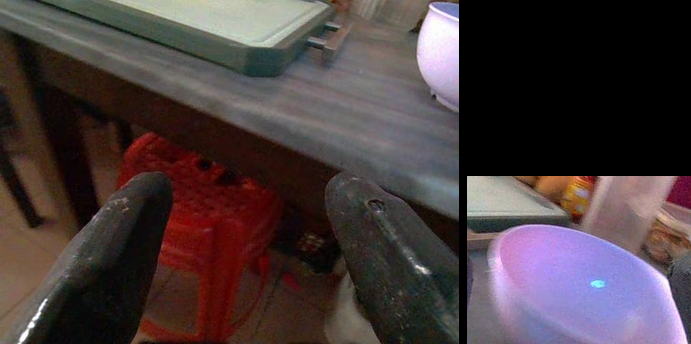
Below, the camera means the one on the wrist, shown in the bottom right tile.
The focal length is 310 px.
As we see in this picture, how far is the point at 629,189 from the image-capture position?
35.3 cm

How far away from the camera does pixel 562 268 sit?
24.1 centimetres

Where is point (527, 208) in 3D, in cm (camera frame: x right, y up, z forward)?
(-6.7, 6.7, 39.5)

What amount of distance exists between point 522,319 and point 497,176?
36.8cm

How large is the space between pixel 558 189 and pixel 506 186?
83 millimetres

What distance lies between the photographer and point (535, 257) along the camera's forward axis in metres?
0.226

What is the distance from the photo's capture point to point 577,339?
146mm

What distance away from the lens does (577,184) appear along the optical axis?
0.455 meters

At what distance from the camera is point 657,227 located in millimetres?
429

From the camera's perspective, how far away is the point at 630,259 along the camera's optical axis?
248 mm

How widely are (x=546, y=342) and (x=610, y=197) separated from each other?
0.238 meters

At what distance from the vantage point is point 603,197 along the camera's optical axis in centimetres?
35.8

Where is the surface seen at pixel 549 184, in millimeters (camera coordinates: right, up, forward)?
(-48, 123, 487)

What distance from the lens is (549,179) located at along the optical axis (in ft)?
1.601

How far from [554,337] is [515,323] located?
0.026m

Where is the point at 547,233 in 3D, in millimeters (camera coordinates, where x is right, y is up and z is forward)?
(-24, 20, 230)
